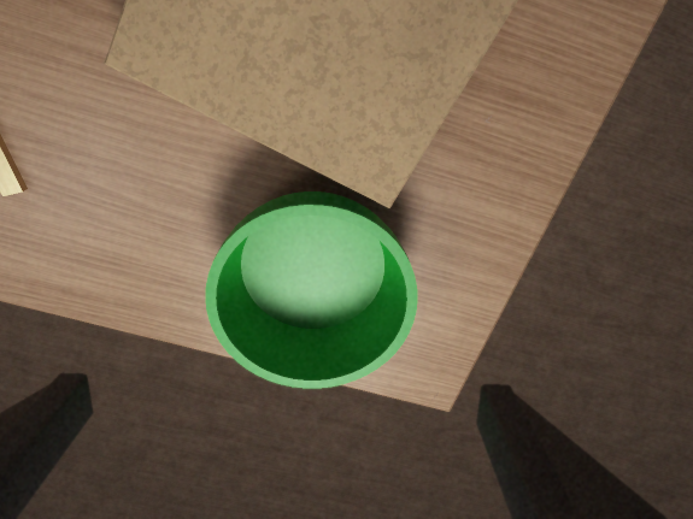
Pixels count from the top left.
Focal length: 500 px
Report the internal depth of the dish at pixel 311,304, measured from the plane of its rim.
around 1.1 in

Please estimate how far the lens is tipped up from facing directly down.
around 27°

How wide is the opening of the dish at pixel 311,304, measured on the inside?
around 2.7 in

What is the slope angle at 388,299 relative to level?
around 76°

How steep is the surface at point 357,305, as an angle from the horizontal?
around 1°

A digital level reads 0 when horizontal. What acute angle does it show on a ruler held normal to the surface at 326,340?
around 16°

